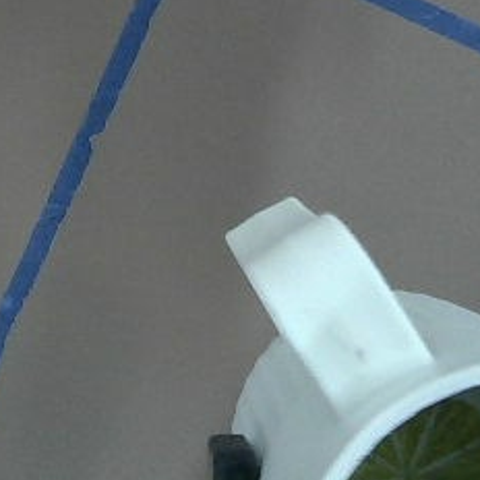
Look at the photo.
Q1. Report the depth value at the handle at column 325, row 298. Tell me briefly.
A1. The camera is 7.2 in from the handle at column 325, row 298.

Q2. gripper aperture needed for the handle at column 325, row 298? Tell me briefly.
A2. My estimate is 0.9 in.

